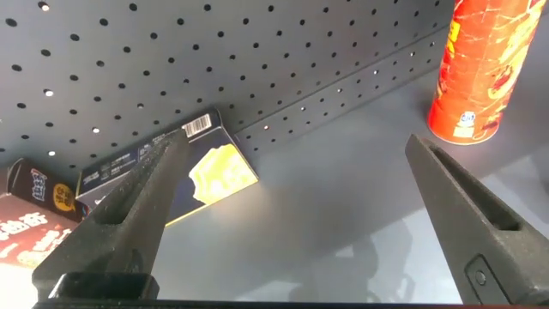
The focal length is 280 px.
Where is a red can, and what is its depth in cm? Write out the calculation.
Position in the image: (475, 77)
Opposite edges: (442, 57), (518, 76)
Size in the image = sqrt((518 - 442)**2 + (76 - 57)**2) = 78 px
Physical size ~ 6.4 cm
Distance = focal length * physical size / size in the image = 280 * 6.4 / 78 = 23.0 cm
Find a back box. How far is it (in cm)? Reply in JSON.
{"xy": [193, 167], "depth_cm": 29.1}
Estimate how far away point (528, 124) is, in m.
0.294
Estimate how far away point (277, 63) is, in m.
0.285
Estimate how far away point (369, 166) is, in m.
0.311
